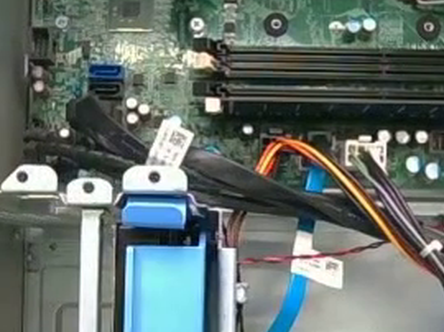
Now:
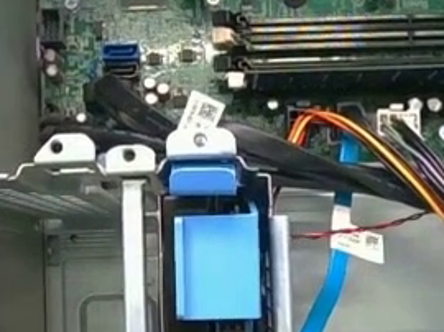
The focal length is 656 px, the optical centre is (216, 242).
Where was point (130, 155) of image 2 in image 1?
[90, 187]
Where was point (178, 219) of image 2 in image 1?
[130, 248]
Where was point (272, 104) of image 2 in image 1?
[247, 129]
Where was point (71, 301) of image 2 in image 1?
[48, 307]
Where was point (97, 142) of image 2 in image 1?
[75, 160]
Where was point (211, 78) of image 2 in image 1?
[191, 100]
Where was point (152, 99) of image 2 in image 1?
[133, 118]
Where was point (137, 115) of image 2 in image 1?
[113, 138]
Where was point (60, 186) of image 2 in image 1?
[30, 207]
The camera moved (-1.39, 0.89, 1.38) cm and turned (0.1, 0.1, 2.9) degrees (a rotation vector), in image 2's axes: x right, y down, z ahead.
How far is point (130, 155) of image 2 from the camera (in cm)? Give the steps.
Match in image 1: (90, 187)
Lens distortion: small
Corrected for the turn = (90, 187) rotated by (-0.1, -0.1, -2.9) degrees = (86, 195)
Parallax in x = 86 - 130 = -44 px
Pixels from centre = 86 - 216 = -130 px
Depth = (focal length * move right - pixels from centre * move ahead) / parallax = (656 * (-1.39) - (-130) * 1.38) / (-44) = (-911.84 - (-179.4)) / (-44) = -732.44 / (-44) = 16.6 cm
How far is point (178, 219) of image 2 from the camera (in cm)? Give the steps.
Match in image 1: (130, 248)
Lens distortion: small
Corrected for the turn = (130, 248) rotated by (-0.1, -0.1, -2.9) degrees = (129, 254)
Parallax in x = 129 - 178 = -49 px
Pixels from centre = 129 - 216 = -87 px
Depth = (focal length * move right - pixels from centre * move ahead) / parallax = (656 * (-1.39) - (-87) * 1.38) / (-49) = (-911.84 - (-120.06)) / (-49) = -791.78 / (-49) = 16.2 cm
